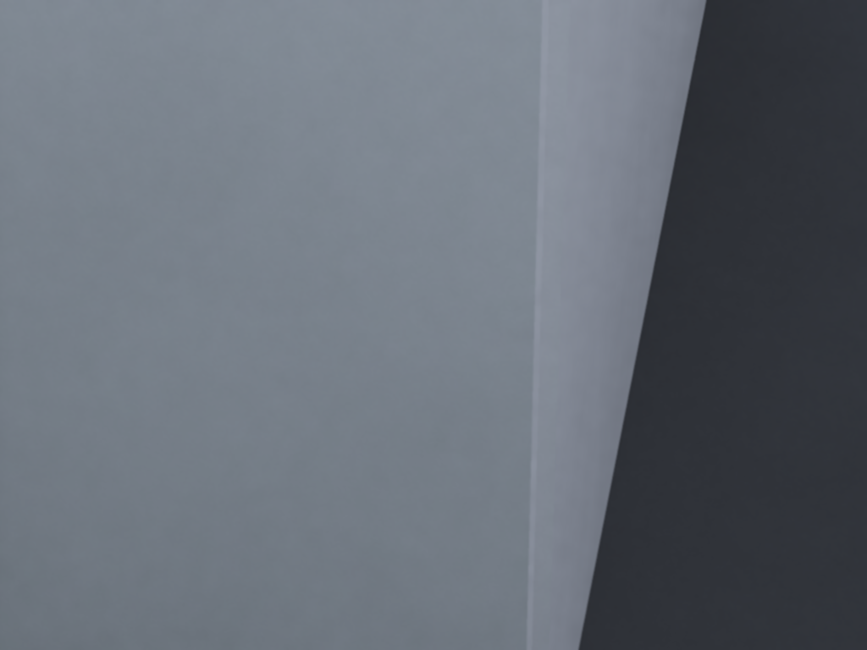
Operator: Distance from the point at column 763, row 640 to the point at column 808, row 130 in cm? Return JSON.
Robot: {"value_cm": 21.8}
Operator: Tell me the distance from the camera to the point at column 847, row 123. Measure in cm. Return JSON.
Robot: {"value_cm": 72.7}
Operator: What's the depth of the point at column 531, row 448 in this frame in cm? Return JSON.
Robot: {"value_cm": 43.6}
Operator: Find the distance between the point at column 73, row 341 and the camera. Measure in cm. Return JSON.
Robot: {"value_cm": 44.1}
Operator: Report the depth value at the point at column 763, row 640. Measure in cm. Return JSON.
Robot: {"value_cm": 55.5}
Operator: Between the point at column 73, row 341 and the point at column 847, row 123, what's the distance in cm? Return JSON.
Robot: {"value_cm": 35.1}
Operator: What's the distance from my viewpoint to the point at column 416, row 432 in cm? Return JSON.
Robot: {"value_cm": 43.9}
